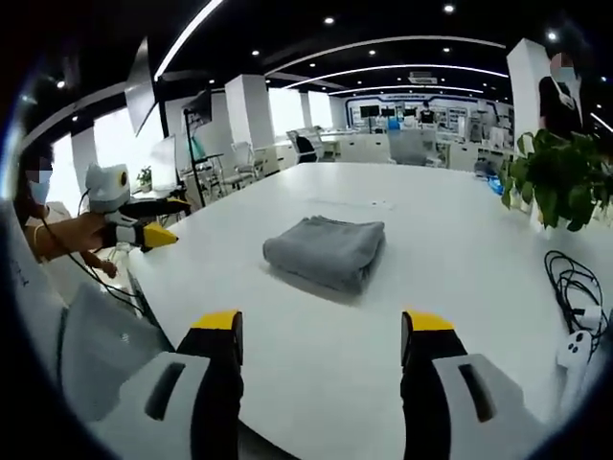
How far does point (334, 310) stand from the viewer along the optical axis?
0.275 metres

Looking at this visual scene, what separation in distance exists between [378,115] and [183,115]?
519.9cm

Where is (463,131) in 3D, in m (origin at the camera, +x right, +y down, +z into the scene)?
(2.450, -1.537, 2.491)

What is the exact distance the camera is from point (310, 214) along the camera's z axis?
0.583m

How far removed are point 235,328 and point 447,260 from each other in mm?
375

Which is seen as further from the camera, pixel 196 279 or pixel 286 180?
pixel 286 180

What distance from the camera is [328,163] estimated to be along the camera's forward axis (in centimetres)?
124.2

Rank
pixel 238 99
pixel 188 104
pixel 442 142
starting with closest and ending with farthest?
1. pixel 188 104
2. pixel 442 142
3. pixel 238 99

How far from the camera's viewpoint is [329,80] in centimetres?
529.4

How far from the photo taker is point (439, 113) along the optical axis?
480.7 centimetres

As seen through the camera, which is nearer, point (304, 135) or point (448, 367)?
point (448, 367)

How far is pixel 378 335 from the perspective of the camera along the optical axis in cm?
22.5

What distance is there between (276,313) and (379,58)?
5.699 m

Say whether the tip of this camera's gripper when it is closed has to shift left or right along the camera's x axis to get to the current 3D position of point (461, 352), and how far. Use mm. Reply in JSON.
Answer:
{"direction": "right", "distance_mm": 44}

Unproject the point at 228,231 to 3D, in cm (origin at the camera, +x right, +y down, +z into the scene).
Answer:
(-25.8, 2.4, 55.3)

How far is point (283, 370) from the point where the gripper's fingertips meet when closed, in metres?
0.150

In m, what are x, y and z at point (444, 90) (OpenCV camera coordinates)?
(4.169, -4.331, 4.557)

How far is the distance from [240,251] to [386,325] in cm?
35.3

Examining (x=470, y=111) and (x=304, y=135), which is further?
(x=470, y=111)

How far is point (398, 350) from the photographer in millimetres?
199

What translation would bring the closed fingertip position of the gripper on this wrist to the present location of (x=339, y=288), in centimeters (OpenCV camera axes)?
(2.4, 4.6, 17.4)

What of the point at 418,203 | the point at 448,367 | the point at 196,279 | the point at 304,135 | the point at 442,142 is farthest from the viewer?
the point at 304,135

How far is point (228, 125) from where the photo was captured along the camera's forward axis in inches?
178.38

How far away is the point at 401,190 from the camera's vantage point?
67.4cm

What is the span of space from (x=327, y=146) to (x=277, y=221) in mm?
2886

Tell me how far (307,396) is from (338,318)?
12.1cm

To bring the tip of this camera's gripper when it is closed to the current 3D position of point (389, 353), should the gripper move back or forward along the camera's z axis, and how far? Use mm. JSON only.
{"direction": "forward", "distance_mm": 71}
